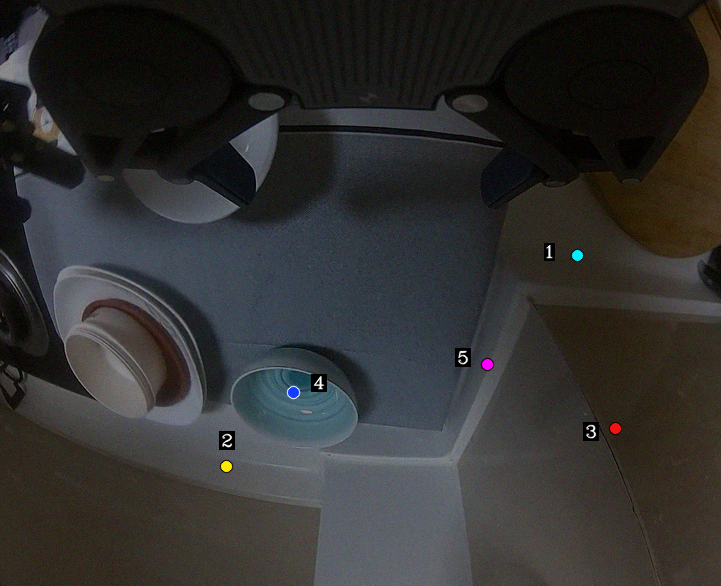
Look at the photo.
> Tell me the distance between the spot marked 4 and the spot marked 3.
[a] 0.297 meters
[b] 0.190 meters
a
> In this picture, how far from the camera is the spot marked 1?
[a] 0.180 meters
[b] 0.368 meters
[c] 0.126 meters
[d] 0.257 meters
d
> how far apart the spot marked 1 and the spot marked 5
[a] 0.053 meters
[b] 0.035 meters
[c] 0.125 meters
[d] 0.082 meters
c
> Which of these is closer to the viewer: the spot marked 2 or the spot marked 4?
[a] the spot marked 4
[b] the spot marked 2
a
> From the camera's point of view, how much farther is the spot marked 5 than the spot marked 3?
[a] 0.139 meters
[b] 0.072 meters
a
